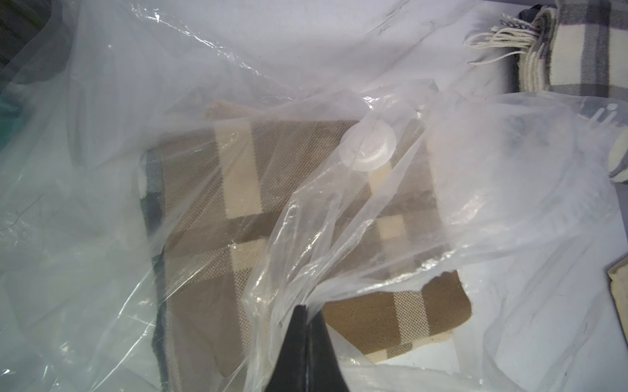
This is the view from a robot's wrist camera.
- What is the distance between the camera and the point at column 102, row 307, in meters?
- about 0.217 m
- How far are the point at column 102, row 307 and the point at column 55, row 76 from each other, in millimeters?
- about 228 mm
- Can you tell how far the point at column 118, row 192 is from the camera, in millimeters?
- about 228 mm
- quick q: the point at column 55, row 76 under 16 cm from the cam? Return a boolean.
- false
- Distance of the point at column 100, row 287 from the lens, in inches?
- about 8.6 in
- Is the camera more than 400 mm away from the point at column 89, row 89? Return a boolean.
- false
